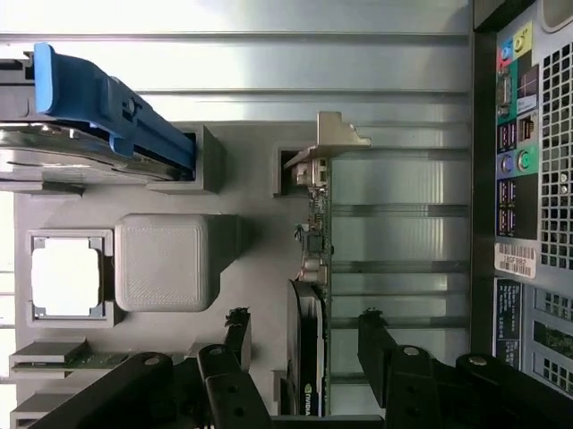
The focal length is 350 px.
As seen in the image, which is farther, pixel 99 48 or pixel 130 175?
pixel 99 48

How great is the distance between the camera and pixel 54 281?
0.22m

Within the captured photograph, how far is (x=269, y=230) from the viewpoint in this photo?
0.24 metres

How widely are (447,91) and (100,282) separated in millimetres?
265

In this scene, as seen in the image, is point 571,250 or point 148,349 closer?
point 571,250

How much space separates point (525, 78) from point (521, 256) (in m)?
0.10

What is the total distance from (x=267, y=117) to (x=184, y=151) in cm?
7.9

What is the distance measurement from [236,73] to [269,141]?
53mm

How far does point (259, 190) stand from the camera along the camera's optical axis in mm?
240

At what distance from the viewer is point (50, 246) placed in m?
0.23

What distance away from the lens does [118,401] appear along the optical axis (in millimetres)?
82

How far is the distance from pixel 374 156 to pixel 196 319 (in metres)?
0.17

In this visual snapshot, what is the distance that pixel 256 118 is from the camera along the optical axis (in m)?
0.24

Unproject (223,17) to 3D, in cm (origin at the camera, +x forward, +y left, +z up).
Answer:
(24.2, 4.3, 14.0)

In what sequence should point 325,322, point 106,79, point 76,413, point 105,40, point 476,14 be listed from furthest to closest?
1. point 105,40
2. point 476,14
3. point 325,322
4. point 106,79
5. point 76,413

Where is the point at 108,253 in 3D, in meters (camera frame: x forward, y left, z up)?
(0.228, 0.115, -0.022)

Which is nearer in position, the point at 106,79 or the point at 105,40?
the point at 106,79

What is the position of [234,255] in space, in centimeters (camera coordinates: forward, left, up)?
(21.2, 3.1, -2.2)

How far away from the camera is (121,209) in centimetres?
24.0

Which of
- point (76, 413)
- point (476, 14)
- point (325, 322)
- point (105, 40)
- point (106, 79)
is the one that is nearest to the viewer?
point (76, 413)

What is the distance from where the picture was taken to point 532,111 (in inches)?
7.64

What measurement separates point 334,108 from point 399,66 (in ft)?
0.17

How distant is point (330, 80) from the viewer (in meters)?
0.24
